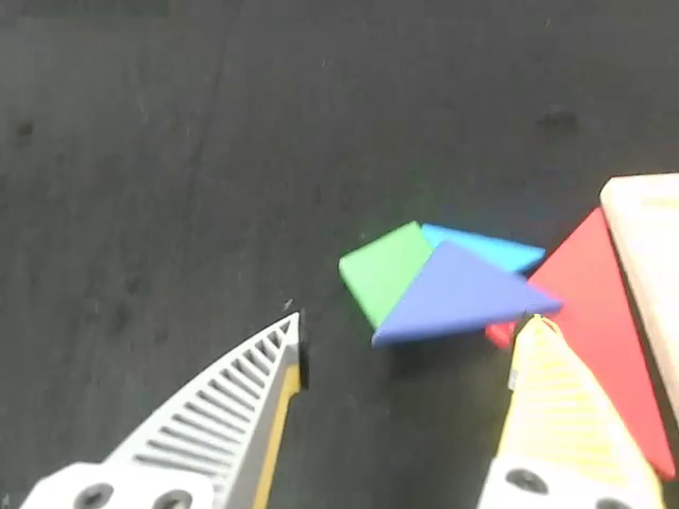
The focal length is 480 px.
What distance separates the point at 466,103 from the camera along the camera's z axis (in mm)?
228

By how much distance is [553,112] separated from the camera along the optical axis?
220 millimetres

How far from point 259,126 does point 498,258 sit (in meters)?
0.127

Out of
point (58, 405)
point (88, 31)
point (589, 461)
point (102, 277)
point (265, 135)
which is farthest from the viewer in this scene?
point (88, 31)

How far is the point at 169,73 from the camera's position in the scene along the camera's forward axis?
0.257m

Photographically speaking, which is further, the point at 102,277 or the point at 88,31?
the point at 88,31

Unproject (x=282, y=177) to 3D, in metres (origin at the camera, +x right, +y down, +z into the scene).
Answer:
(-0.020, -0.032, 0.217)

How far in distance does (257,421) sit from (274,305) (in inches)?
3.87

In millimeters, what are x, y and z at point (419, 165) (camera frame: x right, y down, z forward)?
(40, -36, 213)

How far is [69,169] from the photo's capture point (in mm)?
231

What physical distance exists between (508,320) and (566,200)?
6.8 centimetres

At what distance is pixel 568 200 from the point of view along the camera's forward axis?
0.198 metres

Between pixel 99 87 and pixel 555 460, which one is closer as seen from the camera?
pixel 555 460

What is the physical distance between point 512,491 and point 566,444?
0.065ft

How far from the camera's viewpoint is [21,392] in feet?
0.585

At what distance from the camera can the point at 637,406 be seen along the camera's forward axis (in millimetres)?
151

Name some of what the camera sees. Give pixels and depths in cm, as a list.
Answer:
- purple-blue triangle [456, 296]: 16.4 cm
- red triangle [582, 286]: 17.6 cm

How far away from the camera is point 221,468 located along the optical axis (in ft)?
0.259
